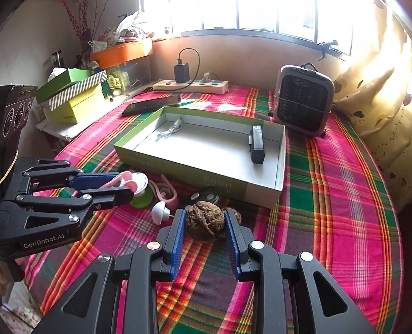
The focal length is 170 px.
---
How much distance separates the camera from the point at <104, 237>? 0.157 m
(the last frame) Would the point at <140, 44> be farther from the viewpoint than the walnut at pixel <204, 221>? yes
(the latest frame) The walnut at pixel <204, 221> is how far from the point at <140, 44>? 0.673 m
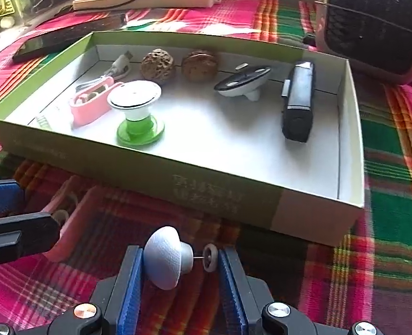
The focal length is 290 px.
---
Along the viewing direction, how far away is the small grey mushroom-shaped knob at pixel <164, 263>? 0.105 m
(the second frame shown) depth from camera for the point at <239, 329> 0.073 m
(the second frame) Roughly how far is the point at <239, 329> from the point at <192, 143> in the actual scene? 0.132 m
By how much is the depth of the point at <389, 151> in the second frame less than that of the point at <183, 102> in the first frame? 0.235 m
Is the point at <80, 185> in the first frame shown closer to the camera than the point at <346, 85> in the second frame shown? yes
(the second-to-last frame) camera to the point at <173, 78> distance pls 0.645 m
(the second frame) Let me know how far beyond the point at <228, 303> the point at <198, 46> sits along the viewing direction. 0.146 m
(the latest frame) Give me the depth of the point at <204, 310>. 0.119 m
